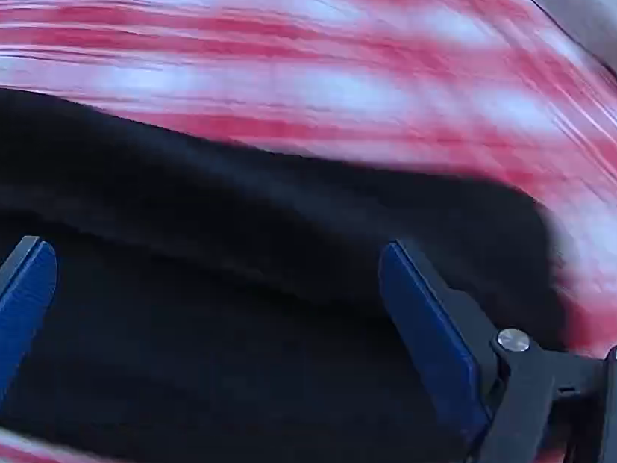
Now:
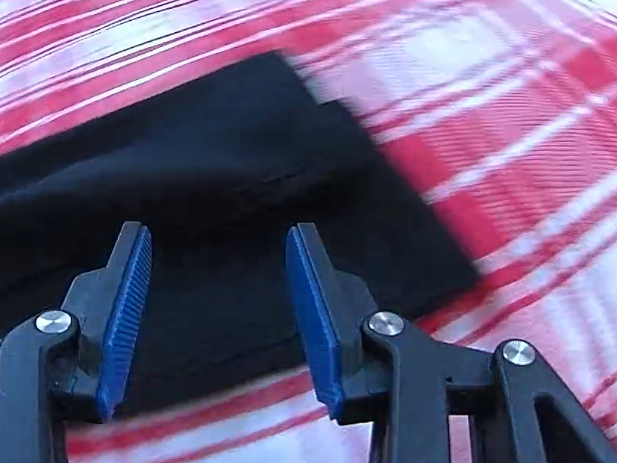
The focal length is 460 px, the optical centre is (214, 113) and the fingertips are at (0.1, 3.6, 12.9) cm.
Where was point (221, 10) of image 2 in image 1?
[433, 104]
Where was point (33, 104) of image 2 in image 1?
[243, 117]
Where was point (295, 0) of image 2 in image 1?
[500, 126]
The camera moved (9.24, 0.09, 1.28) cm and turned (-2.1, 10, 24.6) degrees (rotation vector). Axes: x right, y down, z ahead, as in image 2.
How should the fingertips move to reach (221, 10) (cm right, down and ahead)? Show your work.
In image 1: (433, 104)
Lens distortion: too large to triangulate
Estimated depth ≈ 36.3 cm
Right of the camera ≈ 0.5 cm
Down from the camera ≈ -8.3 cm
From the fingertips = (right, down, depth) − fingertips = (0.5, -8.3, 36.3) − (0.1, 3.6, 12.9) = (0.4, -11.9, 23.4) cm
Would the fingertips close on that exact spot? no
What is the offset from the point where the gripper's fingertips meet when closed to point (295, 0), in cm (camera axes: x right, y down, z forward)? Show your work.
In image 1: (500, 126)
Lens distortion: too large to triangulate
Estimated depth ≈ 34.3 cm
Right of the camera ≈ 6.2 cm
Down from the camera ≈ -8.7 cm
From the fingertips = (right, down, depth) − fingertips = (6.2, -8.7, 34.3) − (0.1, 3.6, 12.9) = (6.1, -12.3, 21.4) cm
Would the fingertips close on that exact spot? no
